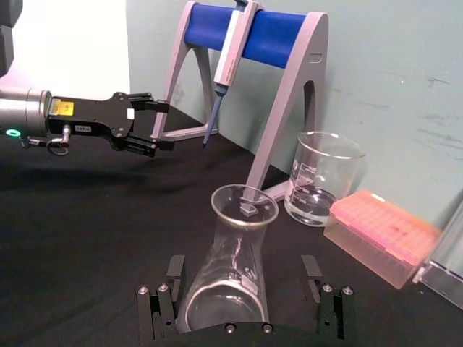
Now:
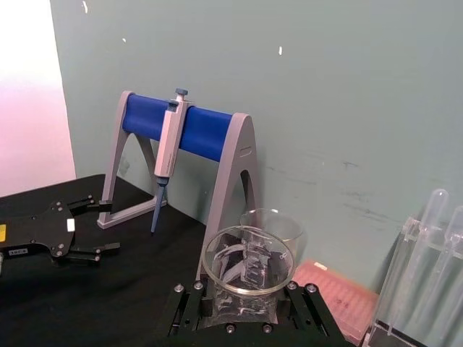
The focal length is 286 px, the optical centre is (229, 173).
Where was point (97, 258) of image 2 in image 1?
[153, 146]
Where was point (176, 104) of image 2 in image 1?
[246, 3]
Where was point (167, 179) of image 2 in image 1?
[226, 88]
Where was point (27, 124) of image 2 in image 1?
[90, 48]
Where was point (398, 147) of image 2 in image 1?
out of view
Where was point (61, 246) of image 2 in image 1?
[121, 129]
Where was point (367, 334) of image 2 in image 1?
[422, 268]
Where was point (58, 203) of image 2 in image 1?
[120, 94]
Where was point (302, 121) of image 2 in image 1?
[385, 30]
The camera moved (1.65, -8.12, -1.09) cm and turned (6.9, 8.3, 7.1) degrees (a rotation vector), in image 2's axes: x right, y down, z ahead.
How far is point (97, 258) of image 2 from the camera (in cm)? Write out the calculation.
Match in image 1: (153, 146)
Lens distortion: small
With the camera's turn undone = (153, 146) rotated by (-6.9, -8.3, -7.1) degrees = (106, 193)
Parallax in y = 193 - 258 = -65 px
Pixels from centre = 193 - 173 = 20 px
Depth = (focal length * move down - pixels from centre * move ahead) / parallax = (286 * (-8.12) - 20 * (-1.09)) / (-65) = (-2322.32 - (-21.8)) / (-65) = -2300.52 / (-65) = 35.4 cm
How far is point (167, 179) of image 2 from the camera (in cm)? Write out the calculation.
Match in image 1: (226, 88)
Lens distortion: small
With the camera's turn undone = (226, 88) rotated by (-6.9, -8.3, -7.1) degrees = (177, 127)
Parallax in y = 127 - 179 = -52 px
Pixels from centre = 127 - 173 = -46 px
Depth = (focal length * move down - pixels from centre * move ahead) / parallax = (286 * (-8.12) - (-46) * (-1.09)) / (-52) = (-2322.32 - 50.14) / (-52) = -2372.46 / (-52) = 45.6 cm
